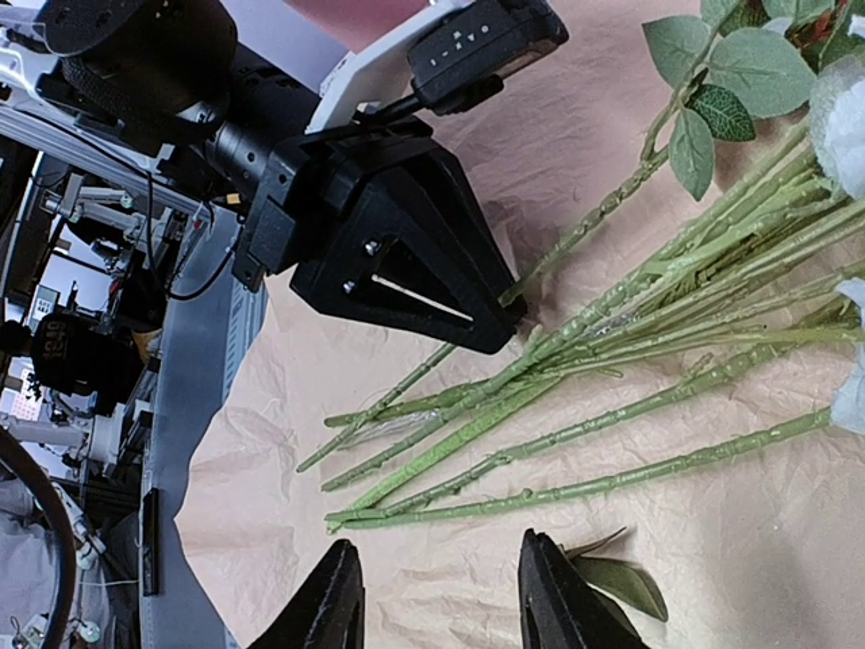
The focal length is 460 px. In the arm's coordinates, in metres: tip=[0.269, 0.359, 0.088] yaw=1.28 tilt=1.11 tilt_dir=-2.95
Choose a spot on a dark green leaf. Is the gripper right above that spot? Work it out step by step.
Dark green leaf: pixel (616, 578)
Going straight down, the gripper lands at: (585, 542)
Error right in the picture ≈ 0.011 m
Error up in the picture ≈ -0.013 m
Picture right, in the arm's axes = (cos(yaw), sin(yaw)) = (cos(1.28), sin(1.28)) = (0.287, 0.958)
Picture up, in the arm's axes = (-sin(yaw), cos(yaw)) = (-0.958, 0.287)
Move = error right × picture right + error up × picture up = 0.011 × (0.287, 0.958) + (-0.013) × (-0.958, 0.287) = (0.016, 0.007) m
New position = tip + move = (0.269, 0.359) + (0.016, 0.007) = (0.285, 0.366) m
Length of the move = √(0.016² + 0.007²) = 0.017 m
Lined up (within 0.02 m)? 0.017 < 0.02, so yes
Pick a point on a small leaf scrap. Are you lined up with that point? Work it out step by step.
Small leaf scrap: pixel (692, 145)
Going straight down, the gripper lands at: (585, 542)
Error right in the picture ≈ 0.075 m
Error up in the picture ≈ 0.119 m
Picture right, in the arm's axes = (cos(yaw), sin(yaw)) = (cos(1.28), sin(1.28)) = (0.287, 0.958)
Picture up, in the arm's axes = (-sin(yaw), cos(yaw)) = (-0.958, 0.287)
Move = error right × picture right + error up × picture up = 0.075 × (0.287, 0.958) + 0.119 × (-0.958, 0.287) = (-0.092, 0.106) m
New position = tip + move = (0.269, 0.359) + (-0.092, 0.106) = (0.177, 0.465) m
Length of the move = √((-0.092)² + 0.106²) = 0.140 m
Lined up (within 0.02 m)? 0.140 ≥ 0.02, so no
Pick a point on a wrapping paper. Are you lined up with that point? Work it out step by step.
Wrapping paper: pixel (749, 541)
Going straight down, the gripper lands at: (585, 542)
Error right in the picture ≈ 0.056 m
Error up in the picture ≈ -0.008 m
Picture right, in the arm's axes = (cos(yaw), sin(yaw)) = (cos(1.28), sin(1.28)) = (0.287, 0.958)
Picture up, in the arm's axes = (-sin(yaw), cos(yaw)) = (-0.958, 0.287)
Move = error right × picture right + error up × picture up = 0.056 × (0.287, 0.958) + (-0.008) × (-0.958, 0.287) = (0.024, 0.051) m
New position = tip + move = (0.269, 0.359) + (0.024, 0.051) = (0.293, 0.410) m
Length of the move = √(0.024² + 0.051²) = 0.056 m
Lined up (within 0.02 m)? 0.056 ≥ 0.02, so no
